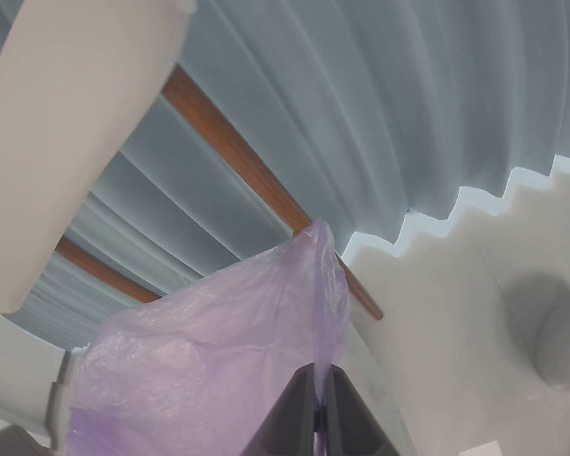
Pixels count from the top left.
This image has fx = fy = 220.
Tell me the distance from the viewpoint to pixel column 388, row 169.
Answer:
Roughly 52 cm from the viewpoint.
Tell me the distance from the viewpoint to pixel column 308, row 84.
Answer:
Looks like 39 cm.
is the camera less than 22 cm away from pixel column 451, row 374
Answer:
No.
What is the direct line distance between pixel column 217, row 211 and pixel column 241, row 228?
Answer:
Looks like 9 cm.
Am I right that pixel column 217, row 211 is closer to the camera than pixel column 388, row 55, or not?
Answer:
No.
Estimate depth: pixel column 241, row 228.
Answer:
It's 62 cm away.
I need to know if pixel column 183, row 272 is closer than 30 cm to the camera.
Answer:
No.
